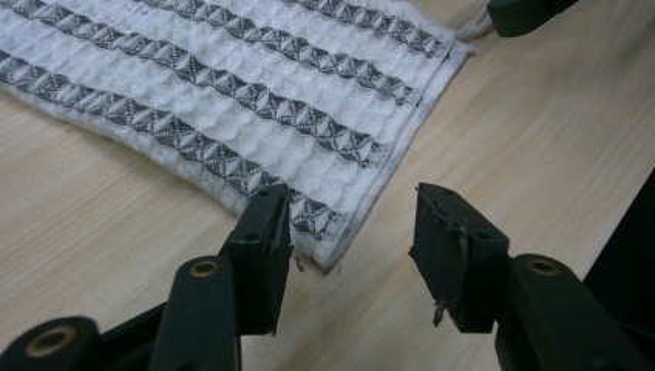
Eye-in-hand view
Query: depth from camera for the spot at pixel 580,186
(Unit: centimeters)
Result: ~13 cm
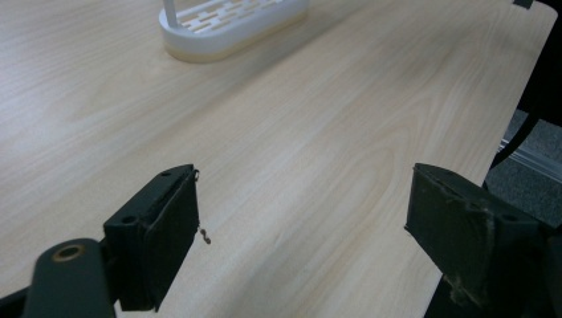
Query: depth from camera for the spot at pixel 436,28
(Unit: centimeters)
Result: ~32 cm
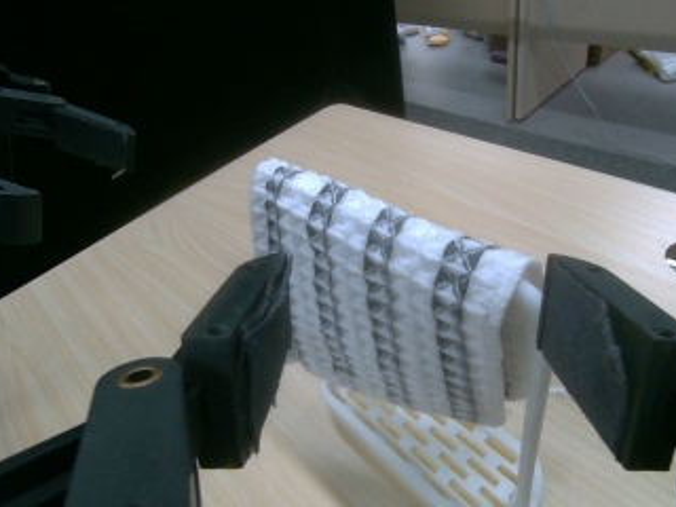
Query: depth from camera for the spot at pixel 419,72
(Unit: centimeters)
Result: ~231 cm
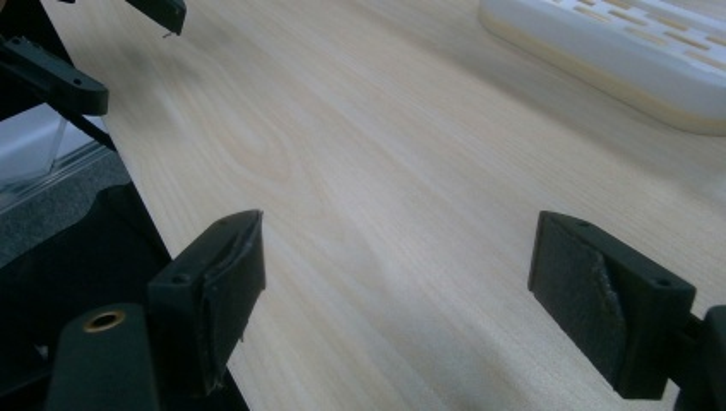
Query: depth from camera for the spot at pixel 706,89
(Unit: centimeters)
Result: ~16 cm
